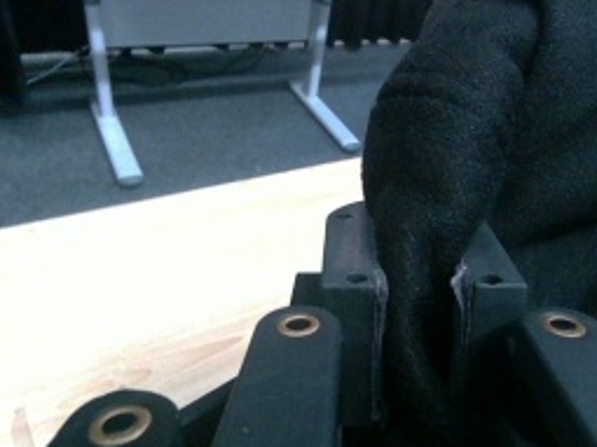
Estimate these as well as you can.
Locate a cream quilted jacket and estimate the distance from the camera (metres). Not visible.
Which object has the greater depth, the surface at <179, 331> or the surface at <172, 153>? The surface at <172, 153>.
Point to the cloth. <586, 172>
